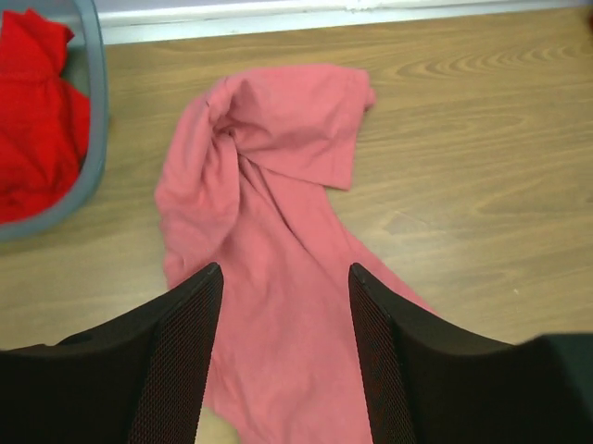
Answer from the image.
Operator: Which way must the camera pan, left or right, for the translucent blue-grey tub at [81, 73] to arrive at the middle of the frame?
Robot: left
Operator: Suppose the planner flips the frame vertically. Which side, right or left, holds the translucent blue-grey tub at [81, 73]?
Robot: left
